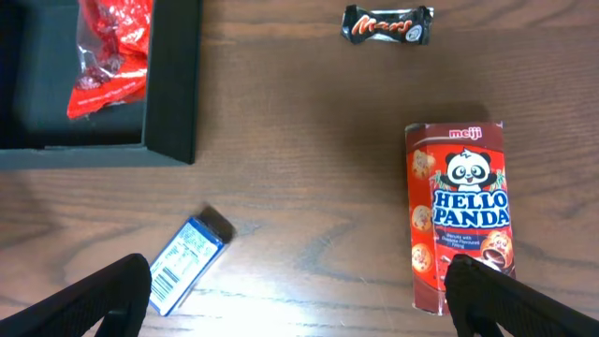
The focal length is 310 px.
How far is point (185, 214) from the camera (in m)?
0.282
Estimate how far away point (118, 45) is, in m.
0.263
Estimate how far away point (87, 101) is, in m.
0.266
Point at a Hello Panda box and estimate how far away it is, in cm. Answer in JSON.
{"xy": [459, 216], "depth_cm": 22.3}
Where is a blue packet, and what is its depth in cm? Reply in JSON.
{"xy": [187, 262], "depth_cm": 25.2}
